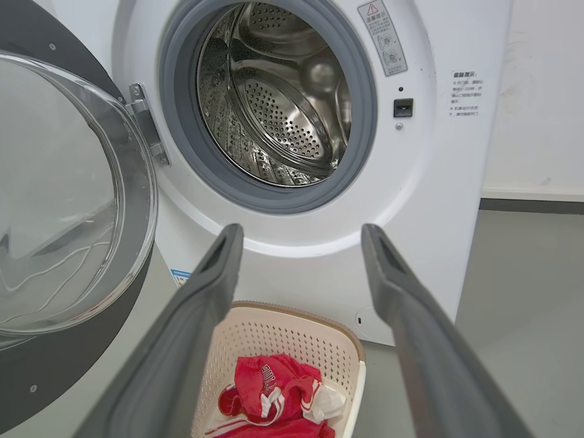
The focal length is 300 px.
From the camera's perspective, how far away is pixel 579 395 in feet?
1.583

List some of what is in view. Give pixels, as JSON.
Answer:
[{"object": "door", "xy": [0, 182]}]

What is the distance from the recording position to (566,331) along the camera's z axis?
58.2cm

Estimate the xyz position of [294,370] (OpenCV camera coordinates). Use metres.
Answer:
(0.004, 0.292, 0.580)

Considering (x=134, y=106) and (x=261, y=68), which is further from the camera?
(x=261, y=68)

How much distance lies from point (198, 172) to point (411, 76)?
1.229 feet

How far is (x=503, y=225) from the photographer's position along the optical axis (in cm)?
88.1

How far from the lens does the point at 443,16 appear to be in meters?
0.286

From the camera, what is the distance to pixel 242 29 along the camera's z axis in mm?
739

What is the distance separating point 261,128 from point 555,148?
2.690ft

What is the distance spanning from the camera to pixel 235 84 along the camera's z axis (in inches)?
31.92

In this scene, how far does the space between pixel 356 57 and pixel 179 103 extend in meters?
0.295

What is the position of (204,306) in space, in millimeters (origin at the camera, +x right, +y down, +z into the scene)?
(-23, 23, 80)

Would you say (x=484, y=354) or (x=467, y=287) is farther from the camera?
(x=467, y=287)

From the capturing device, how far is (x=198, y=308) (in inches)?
3.07

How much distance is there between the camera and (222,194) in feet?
1.803

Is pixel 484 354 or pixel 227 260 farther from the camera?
pixel 484 354

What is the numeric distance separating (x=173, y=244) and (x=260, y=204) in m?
0.248
